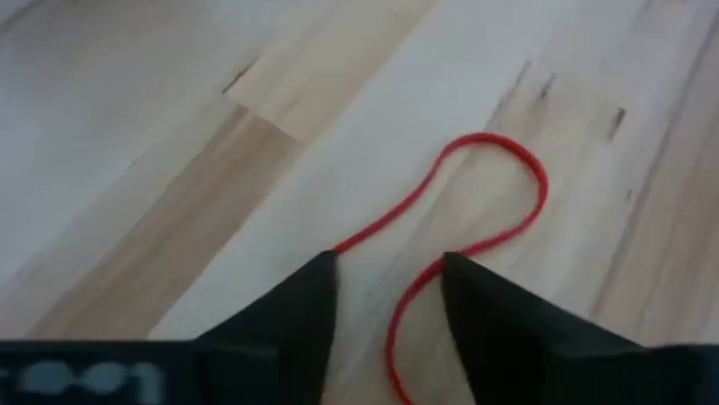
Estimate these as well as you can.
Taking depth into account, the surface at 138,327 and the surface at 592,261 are 11.5 centimetres apart.
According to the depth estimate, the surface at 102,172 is 10.4 centimetres from the camera.
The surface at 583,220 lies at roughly 10.2 centimetres from the camera.
